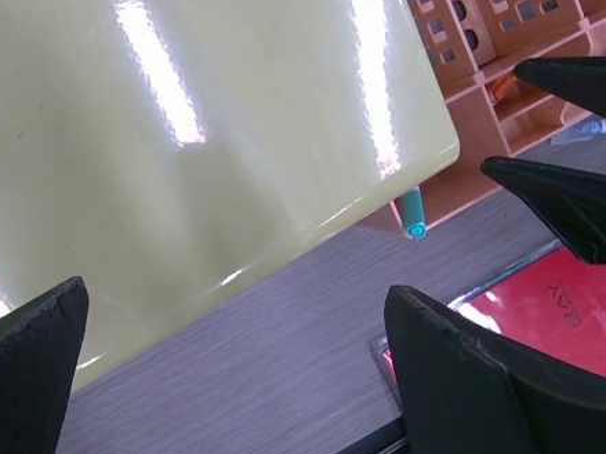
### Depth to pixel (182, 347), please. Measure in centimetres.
37.8cm

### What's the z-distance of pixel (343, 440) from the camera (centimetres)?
42.0cm

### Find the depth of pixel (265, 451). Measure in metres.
0.402m

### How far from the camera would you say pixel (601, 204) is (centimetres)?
25.3cm

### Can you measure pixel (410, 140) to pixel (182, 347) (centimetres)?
23.8cm

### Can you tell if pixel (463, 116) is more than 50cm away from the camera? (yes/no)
no

